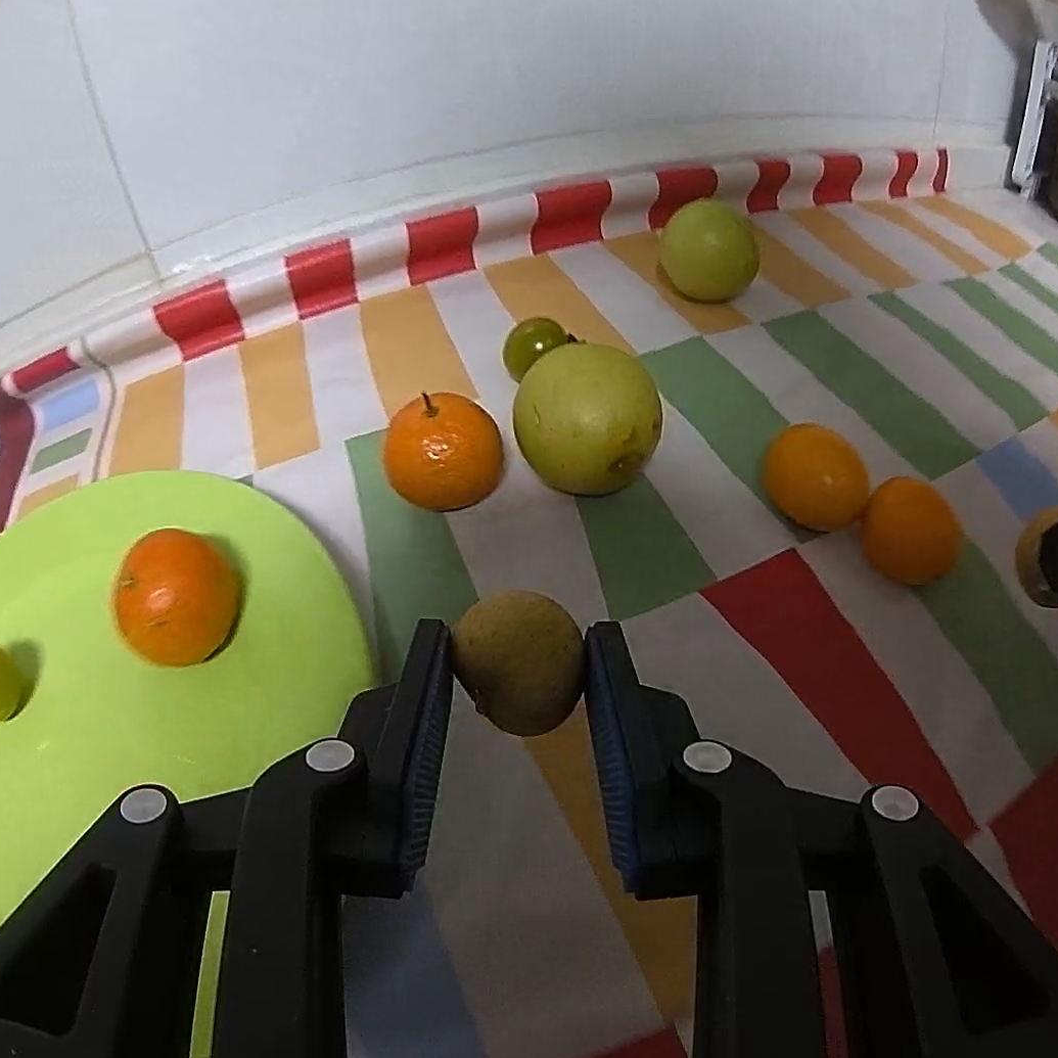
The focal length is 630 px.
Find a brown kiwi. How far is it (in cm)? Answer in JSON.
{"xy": [515, 641], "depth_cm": 11.4}
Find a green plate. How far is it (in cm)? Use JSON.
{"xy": [95, 701], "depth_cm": 16.4}
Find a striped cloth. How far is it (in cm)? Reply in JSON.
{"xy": [981, 359], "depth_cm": 25.1}
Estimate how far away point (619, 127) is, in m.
0.32
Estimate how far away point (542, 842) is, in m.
0.14
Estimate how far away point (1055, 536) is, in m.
0.10
